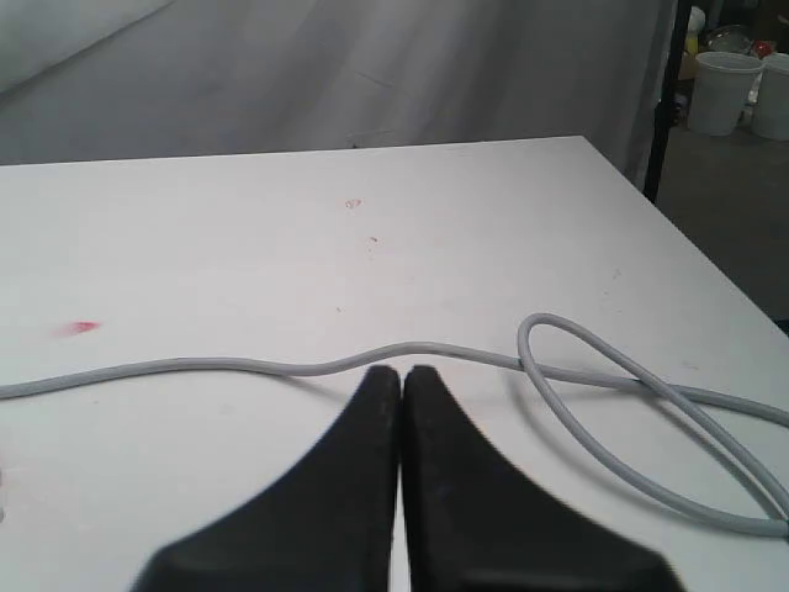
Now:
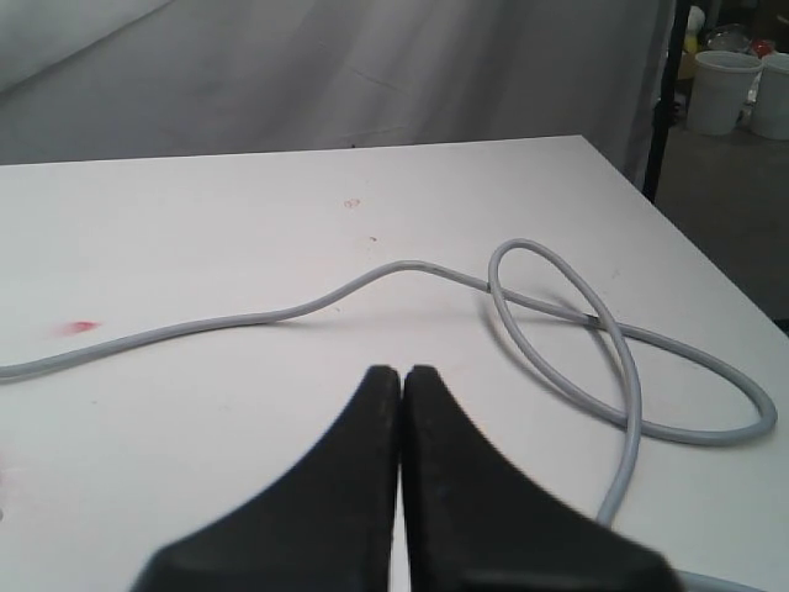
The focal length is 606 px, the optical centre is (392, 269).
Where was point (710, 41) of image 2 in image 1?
[711, 42]
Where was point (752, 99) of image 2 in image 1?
[753, 99]
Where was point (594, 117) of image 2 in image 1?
[595, 118]
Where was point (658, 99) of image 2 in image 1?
[659, 100]
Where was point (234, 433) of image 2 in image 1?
[235, 435]
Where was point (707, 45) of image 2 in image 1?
[707, 45]
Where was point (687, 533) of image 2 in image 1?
[689, 536]
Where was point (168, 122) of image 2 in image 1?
[169, 123]
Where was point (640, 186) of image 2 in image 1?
[641, 188]
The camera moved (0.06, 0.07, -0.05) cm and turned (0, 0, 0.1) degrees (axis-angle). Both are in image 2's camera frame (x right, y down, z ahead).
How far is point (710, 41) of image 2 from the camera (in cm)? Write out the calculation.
In image 1: (711, 42)
Lens distortion: small
With the camera's turn undone = (711, 42) rotated by (0, 0, -0.1) degrees = (711, 41)
Parallax in x = 711 - 710 = 1 px, too small to triangulate
Estimated depth: about 290.7 cm
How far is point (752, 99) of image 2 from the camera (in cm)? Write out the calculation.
In image 1: (753, 99)
Lens distortion: small
With the camera's turn undone = (753, 99) rotated by (0, 0, -0.1) degrees = (753, 98)
Parallax in x = 753 - 752 = 1 px, too small to triangulate
Estimated depth: about 255.6 cm
